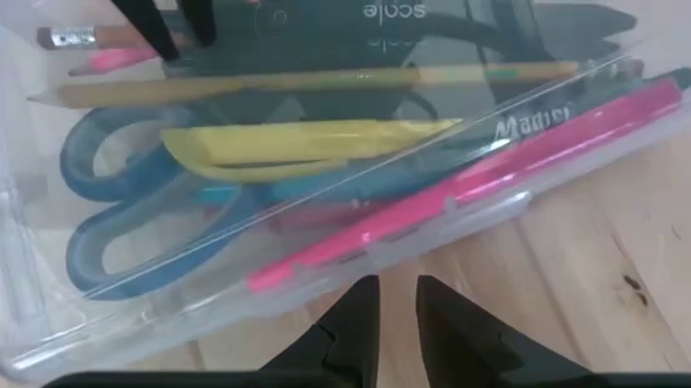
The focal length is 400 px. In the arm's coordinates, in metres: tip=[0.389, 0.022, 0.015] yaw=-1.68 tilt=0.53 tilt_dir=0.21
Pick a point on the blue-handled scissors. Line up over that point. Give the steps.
Blue-handled scissors: pixel (127, 220)
Where the gripper would land: (406, 289)
Offset right in the picture ≈ -0.101 m
Offset up in the picture ≈ 0.025 m
Picture right, in the arm's axes = (cos(yaw), sin(yaw)) = (cos(-1.68), sin(-1.68)) = (-0.109, -0.994)
Picture up, in the arm's axes = (-sin(yaw), cos(yaw)) = (0.994, -0.109)
Move = offset right × picture right + offset up × picture up = -0.101 × (-0.109, -0.994) + 0.025 × (0.994, -0.109) = (0.036, 0.098) m
Target = tip + move = (0.389, 0.022) + (0.036, 0.098) = (0.425, 0.120) m
Distance to move = √(0.036² + 0.098²) = 0.104 m
Lined up before the move (within 0.02 m)? 0.104 ≥ 0.02, so no
